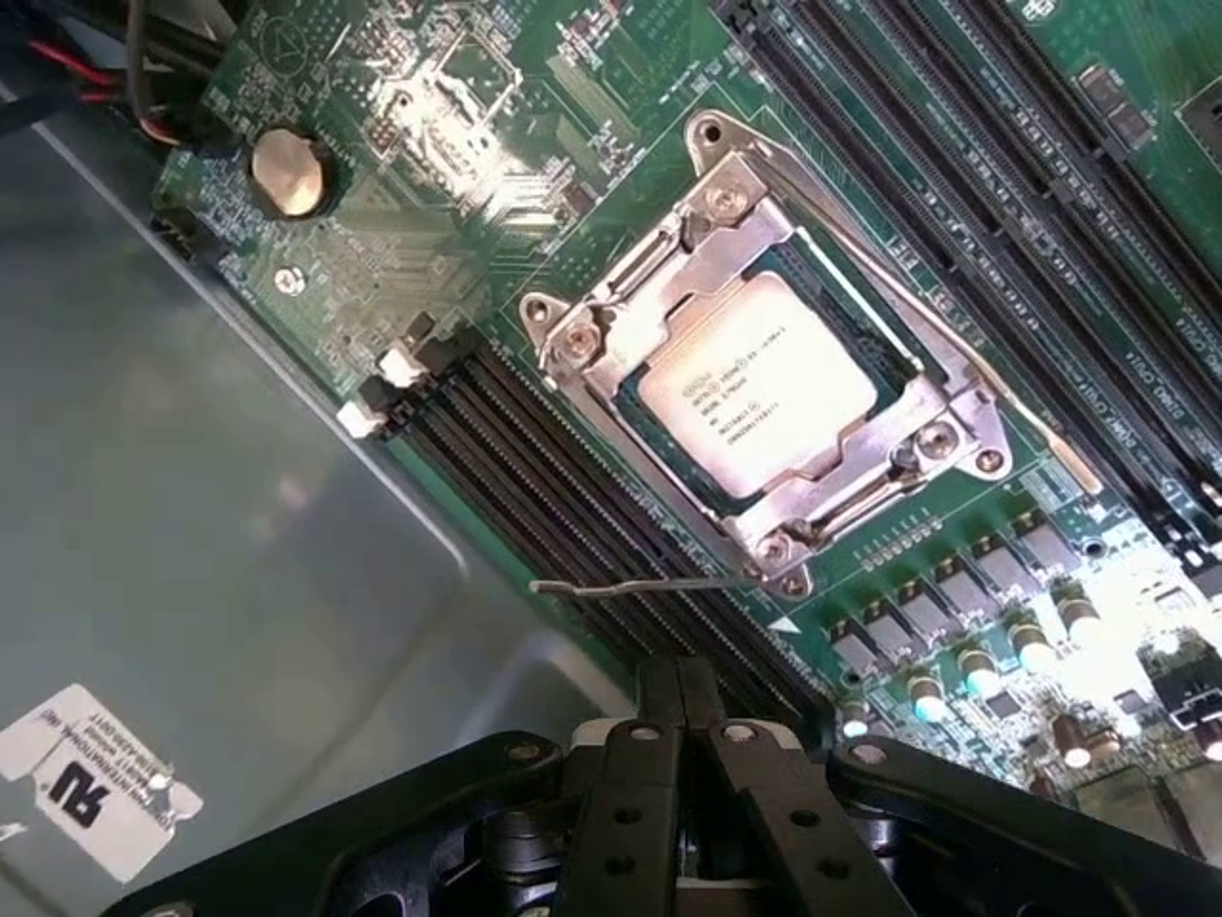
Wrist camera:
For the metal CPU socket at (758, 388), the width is 4.2 centimetres.
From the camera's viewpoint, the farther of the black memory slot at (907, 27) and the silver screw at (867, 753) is the black memory slot.
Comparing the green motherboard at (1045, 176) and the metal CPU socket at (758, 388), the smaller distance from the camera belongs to the green motherboard.
